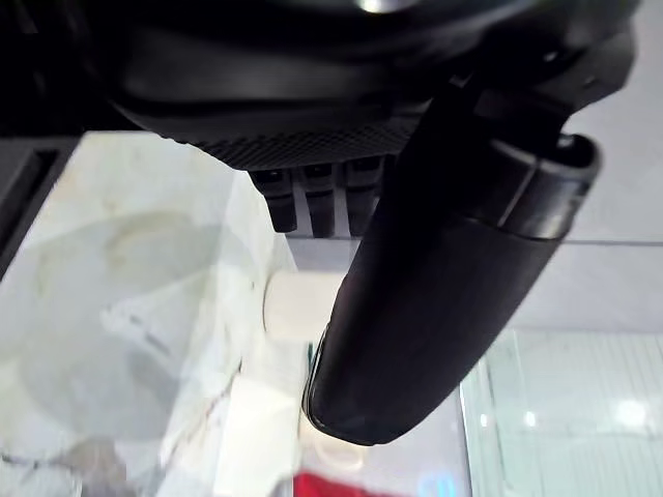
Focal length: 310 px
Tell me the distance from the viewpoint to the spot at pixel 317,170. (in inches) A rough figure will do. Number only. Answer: 5
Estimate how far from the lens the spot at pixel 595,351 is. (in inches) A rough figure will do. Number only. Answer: 33
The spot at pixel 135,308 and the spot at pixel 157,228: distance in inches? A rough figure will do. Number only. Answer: 2
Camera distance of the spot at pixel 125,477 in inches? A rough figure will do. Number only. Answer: 6
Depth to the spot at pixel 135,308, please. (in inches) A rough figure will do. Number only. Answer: 8
